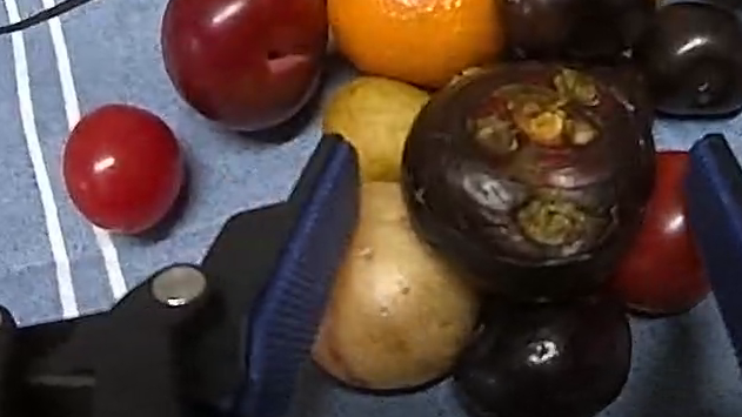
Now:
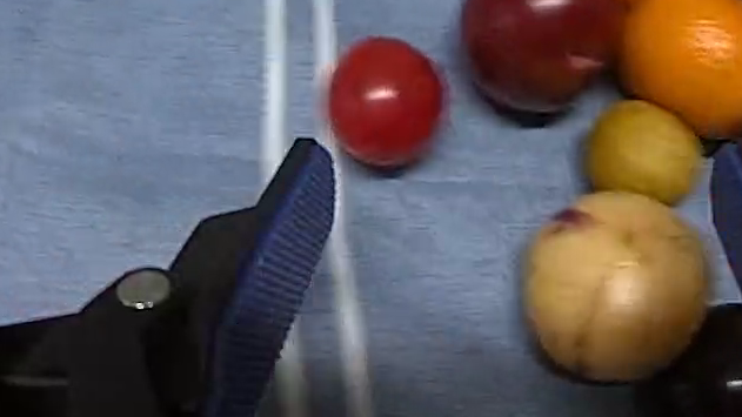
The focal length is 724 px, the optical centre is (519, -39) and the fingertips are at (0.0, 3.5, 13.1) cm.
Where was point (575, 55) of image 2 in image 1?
[273, 58]
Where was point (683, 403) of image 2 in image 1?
[499, 391]
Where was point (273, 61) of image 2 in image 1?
[37, 165]
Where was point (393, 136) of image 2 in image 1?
[133, 201]
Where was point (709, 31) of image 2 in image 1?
out of view
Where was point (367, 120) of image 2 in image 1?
[102, 194]
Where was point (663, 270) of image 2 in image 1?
[389, 260]
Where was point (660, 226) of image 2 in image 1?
[382, 211]
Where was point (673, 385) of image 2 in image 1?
[475, 376]
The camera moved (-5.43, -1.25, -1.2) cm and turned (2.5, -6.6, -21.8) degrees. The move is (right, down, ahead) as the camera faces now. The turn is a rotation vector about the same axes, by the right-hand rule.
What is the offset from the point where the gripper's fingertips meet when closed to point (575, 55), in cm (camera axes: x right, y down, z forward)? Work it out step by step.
In image 1: (273, 58)
Lens distortion: small
With the camera's turn undone = (273, 58) rotated by (-2.5, 6.6, 21.8) degrees = (337, 6)
Parallax in x = 337 - 575 = -238 px
Pixels from centre = 337 - 519 = -182 px
Depth = (focal length * move right - pixels from centre * move ahead) / parallax = (724 * (-5.43) - (-182) * (-1.2)) / (-238) = (-3931.32 - 218.4) / (-238) = -4149.72 / (-238) = 17.4 cm
Right of the camera = (x - centre x) * depth / focal length = (575 - 519) * 17.4 / 724 = 1.3 cm
Down from the camera = (y - centre y) * depth / focal length = (55 - (-39)) * 17.4 / 724 = 2.3 cm
Offset = (right, down, depth) - fingertips = (1.3, 2.3, 17.4) - (0.0, 3.5, 13.1) = (1.3, -1.2, 4.3) cm
Between the fingers? no
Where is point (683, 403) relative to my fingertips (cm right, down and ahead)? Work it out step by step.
In image 1: (499, 391)
Lens distortion: too large to triangulate
Estimated depth: about 12.0 cm
Right of the camera: about 3.2 cm
Down from the camera: about 8.7 cm
Offset = (right, down, depth) - fingertips = (3.2, 8.7, 12.0) - (0.0, 3.5, 13.1) = (3.2, 5.2, -1.1) cm
Between the fingers? no
